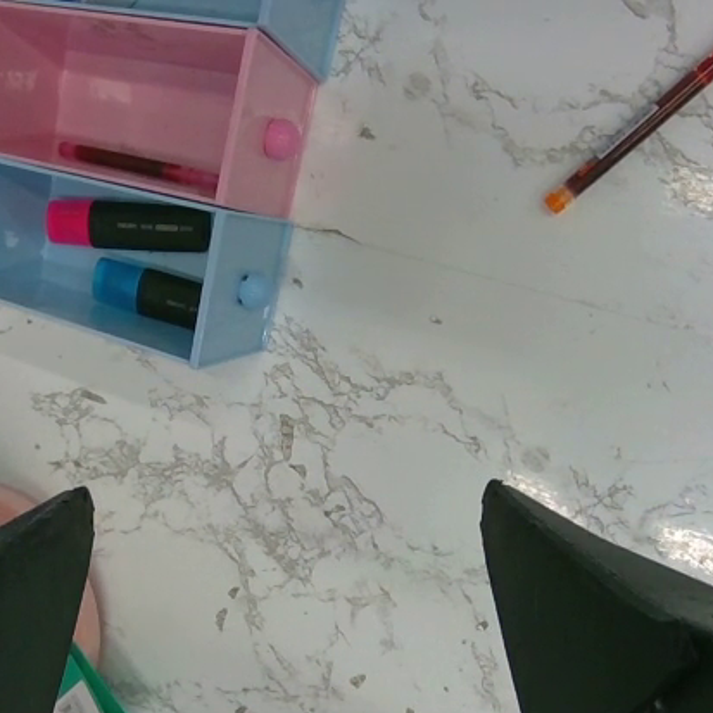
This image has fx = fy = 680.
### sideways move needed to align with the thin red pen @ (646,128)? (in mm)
right: 157 mm

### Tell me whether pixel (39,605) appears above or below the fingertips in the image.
below

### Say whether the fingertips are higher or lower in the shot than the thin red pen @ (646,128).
lower

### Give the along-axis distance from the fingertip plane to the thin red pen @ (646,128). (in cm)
roughly 20.4 cm

